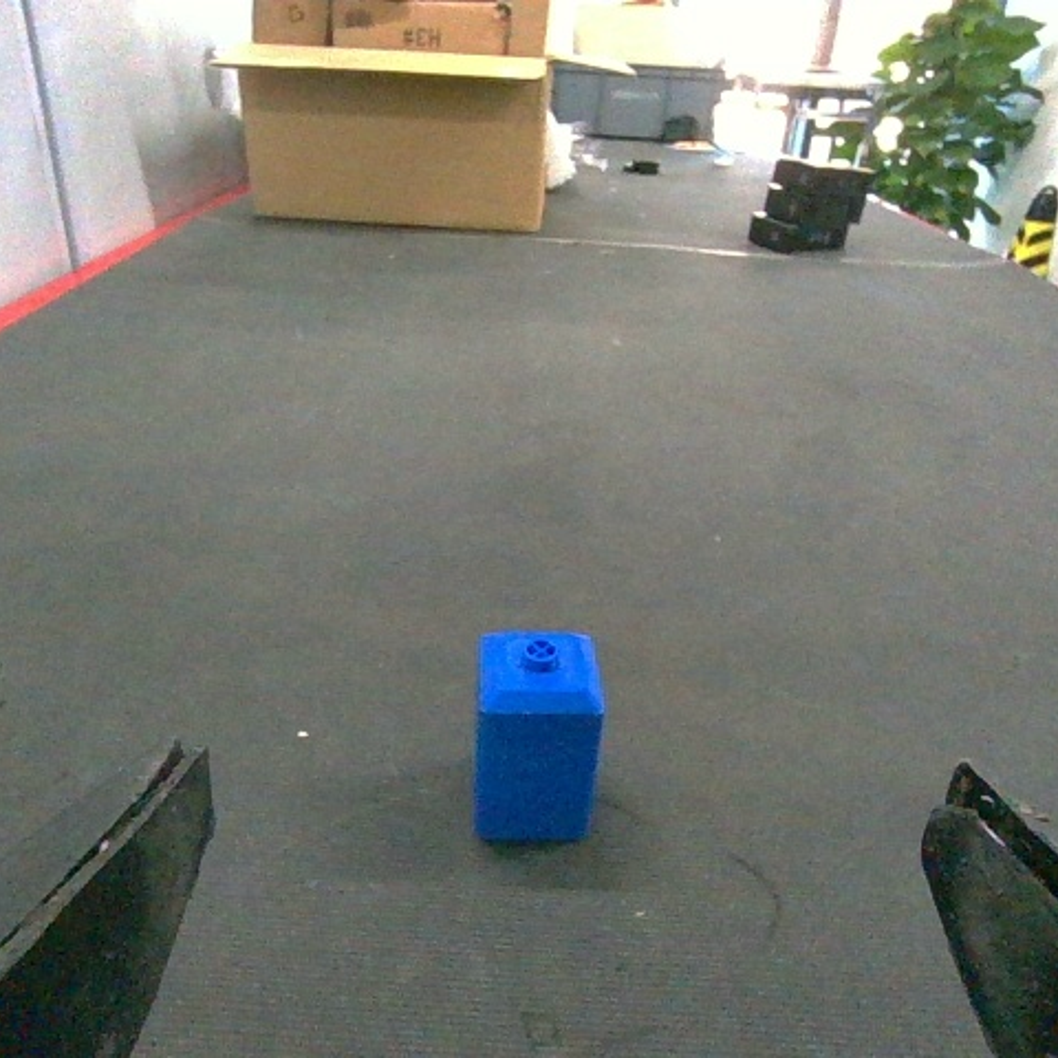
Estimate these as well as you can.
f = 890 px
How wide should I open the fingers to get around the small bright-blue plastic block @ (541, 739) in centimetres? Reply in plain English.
Approximately 4.5 cm.
